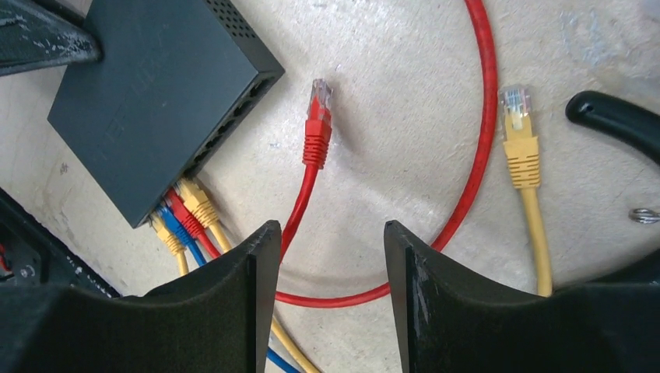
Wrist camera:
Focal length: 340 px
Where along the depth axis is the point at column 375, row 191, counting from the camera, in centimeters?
About 18.2 centimeters.

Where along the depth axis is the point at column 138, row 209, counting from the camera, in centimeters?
About 22.8 centimeters.

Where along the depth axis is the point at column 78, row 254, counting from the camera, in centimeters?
About 33.4 centimeters.

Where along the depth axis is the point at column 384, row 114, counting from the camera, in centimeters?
About 16.6 centimeters.

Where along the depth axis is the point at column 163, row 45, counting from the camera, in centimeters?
About 17.5 centimeters.

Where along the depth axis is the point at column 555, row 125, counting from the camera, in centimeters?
About 13.9 centimeters.

